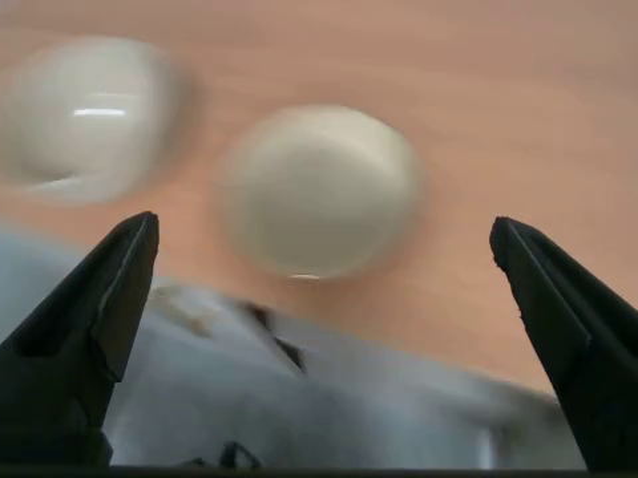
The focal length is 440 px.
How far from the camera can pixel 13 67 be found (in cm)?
50.5

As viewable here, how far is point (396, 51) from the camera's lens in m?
0.42

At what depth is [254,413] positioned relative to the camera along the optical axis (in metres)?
1.03

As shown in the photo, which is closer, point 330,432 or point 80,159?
point 80,159

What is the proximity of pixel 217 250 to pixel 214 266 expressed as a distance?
14 mm

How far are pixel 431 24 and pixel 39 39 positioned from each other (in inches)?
18.44

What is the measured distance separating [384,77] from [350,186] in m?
0.12

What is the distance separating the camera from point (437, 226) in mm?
330

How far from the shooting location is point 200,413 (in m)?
1.04

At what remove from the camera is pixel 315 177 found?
0.36 metres

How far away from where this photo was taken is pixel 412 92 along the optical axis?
0.40m

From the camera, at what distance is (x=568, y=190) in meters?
0.33

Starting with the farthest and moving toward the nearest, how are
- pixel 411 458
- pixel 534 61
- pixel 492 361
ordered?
1. pixel 411 458
2. pixel 534 61
3. pixel 492 361

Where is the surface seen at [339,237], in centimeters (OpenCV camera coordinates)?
(1.5, -0.1, 33.6)

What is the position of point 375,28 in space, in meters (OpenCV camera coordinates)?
(0.057, -0.213, 0.444)

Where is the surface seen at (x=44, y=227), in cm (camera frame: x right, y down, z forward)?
(-25.3, -1.0, 38.6)

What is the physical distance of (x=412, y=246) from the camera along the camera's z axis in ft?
1.07

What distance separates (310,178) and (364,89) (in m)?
0.11

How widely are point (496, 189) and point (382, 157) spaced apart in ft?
0.29

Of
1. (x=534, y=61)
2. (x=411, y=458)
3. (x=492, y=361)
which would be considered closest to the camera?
(x=492, y=361)

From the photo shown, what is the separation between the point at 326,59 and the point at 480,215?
0.727ft

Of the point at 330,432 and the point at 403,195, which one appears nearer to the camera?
the point at 403,195

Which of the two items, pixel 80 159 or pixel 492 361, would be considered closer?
pixel 492 361
